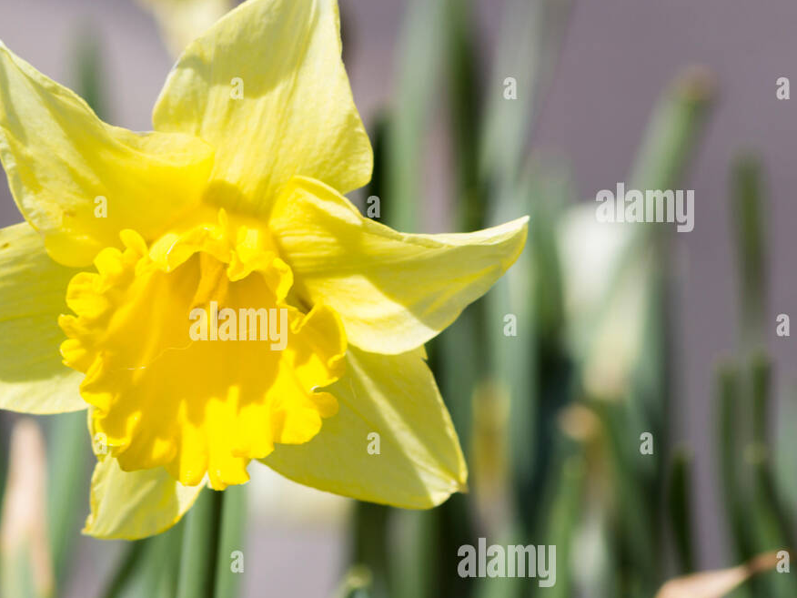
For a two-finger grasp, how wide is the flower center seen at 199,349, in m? 0.041 metres
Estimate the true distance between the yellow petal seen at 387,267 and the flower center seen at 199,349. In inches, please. 1.4 inches
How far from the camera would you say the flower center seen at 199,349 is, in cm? 17.8 centimetres
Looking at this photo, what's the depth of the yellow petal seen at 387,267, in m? 0.158 metres
